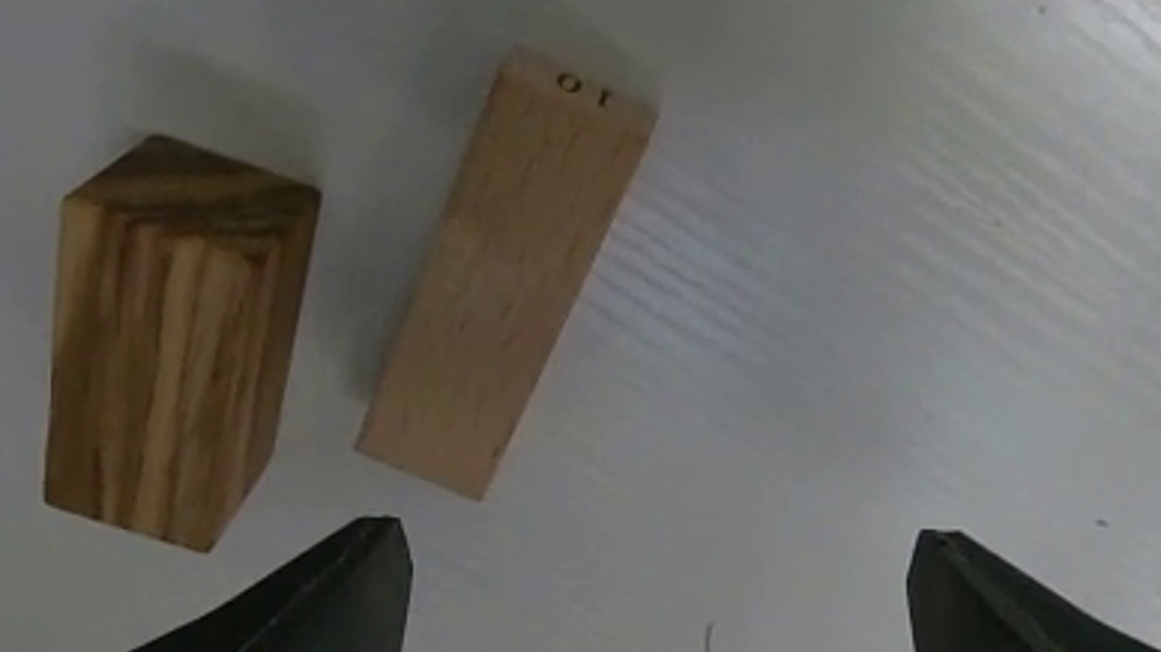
Q1. Estimate the camera's range to the pale block at (510, 270). In centimetres, please. Round it. Say it as you would aloud.
A1. nineteen centimetres

Q2. Where in the image can you see a striped block?
A2. (178, 339)

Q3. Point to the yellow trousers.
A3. not in this picture

